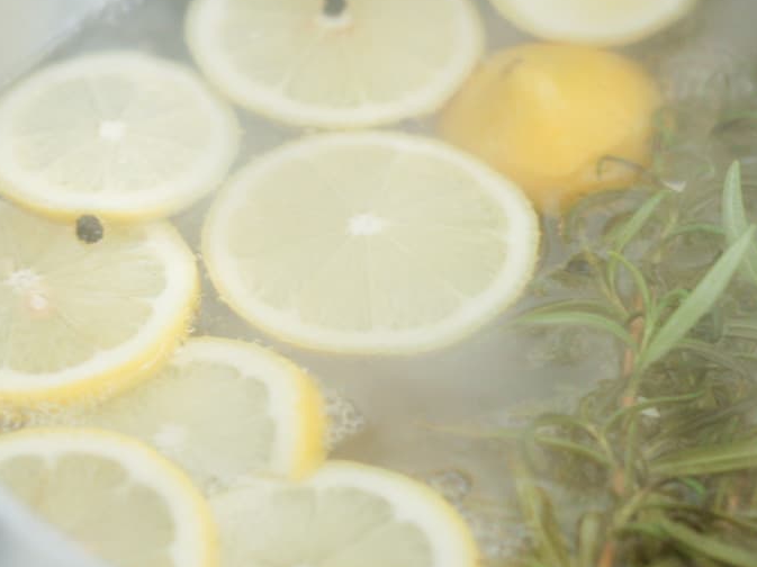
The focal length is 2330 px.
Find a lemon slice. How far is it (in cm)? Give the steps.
Pixel: (368, 244)
Edge pixels: (204, 242), (535, 244)
Apparent span = √((535 − 204)² + (244 − 242)²) = 331 px
Real span ≈ 6.2 cm
Distance = focal length × real span ÷ apparent span = 2330 × 6.2 ÷ 331 = 43.6 cm
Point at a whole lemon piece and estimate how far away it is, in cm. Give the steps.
Pixel: (556, 118)
Edge pixels: (442, 116), (654, 122)
Apparent span = √((654 − 442)² + (122 − 116)²) = 212 px
Real span ≈ 4.1 cm
Distance = focal length × real span ÷ apparent span = 2330 × 4.1 ÷ 212 = 45.1 cm
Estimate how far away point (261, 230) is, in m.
0.435
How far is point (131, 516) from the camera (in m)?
0.380
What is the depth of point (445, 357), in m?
0.421
